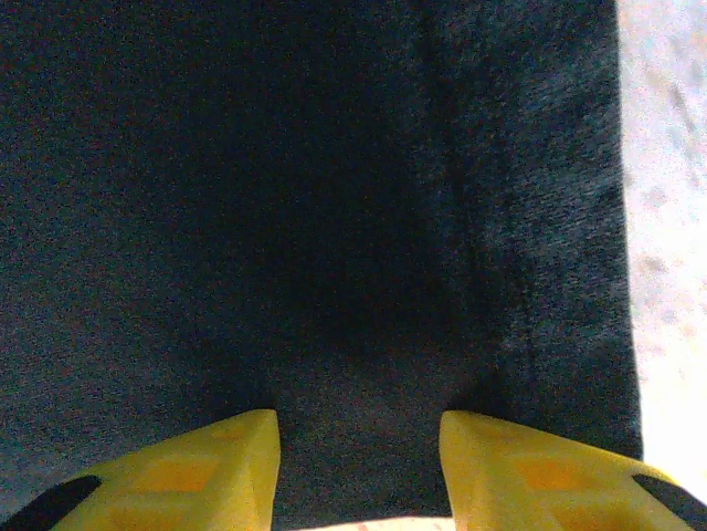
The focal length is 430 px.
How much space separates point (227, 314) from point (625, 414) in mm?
76

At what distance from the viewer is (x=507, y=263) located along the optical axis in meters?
0.070

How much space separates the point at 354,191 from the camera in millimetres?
70

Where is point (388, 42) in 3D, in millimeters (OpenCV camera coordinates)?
(5, -32, 60)

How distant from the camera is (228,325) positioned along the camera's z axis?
0.082 meters

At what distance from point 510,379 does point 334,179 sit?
0.157 feet

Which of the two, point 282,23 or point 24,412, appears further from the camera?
point 24,412

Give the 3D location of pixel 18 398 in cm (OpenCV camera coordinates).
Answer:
(-7.7, 2.9, 9.7)

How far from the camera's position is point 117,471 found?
0.065m

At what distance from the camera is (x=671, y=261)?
0.069 meters

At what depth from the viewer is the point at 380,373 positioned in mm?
83

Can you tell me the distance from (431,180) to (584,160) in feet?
0.072

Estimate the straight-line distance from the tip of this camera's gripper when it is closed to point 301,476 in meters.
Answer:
0.018

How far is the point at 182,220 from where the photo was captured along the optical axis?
2.99 inches

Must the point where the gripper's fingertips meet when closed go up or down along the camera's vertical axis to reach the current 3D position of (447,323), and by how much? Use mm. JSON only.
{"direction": "up", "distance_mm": 25}

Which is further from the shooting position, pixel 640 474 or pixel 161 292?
pixel 161 292

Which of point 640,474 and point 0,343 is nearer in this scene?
point 640,474

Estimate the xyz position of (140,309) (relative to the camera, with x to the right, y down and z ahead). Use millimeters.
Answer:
(-42, 8, 85)

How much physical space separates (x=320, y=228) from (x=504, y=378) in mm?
43

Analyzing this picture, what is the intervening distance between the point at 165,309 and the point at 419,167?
5.6cm

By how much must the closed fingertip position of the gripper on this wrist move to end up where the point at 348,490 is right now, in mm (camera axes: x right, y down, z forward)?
(-3, 15, 4)

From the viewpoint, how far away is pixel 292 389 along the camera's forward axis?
86mm

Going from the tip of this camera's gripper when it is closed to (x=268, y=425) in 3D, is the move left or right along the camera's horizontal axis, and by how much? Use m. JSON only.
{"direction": "left", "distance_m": 0.018}

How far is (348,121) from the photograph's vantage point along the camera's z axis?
6.5cm
